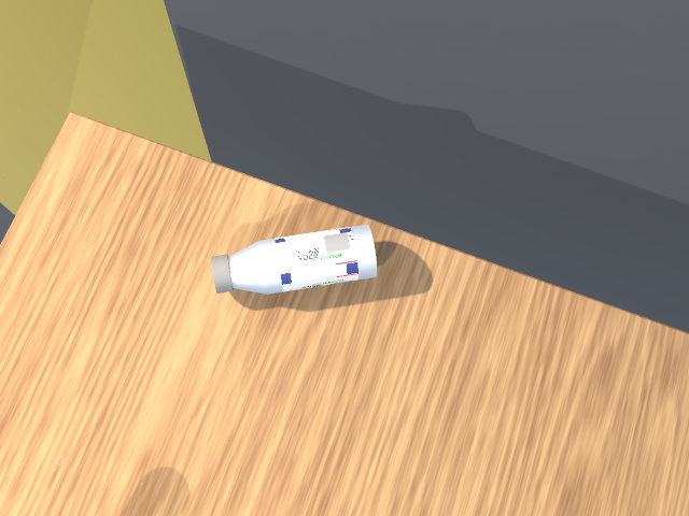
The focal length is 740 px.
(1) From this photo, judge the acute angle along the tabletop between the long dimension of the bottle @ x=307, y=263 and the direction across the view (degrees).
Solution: 10°
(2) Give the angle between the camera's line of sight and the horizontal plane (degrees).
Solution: 74°
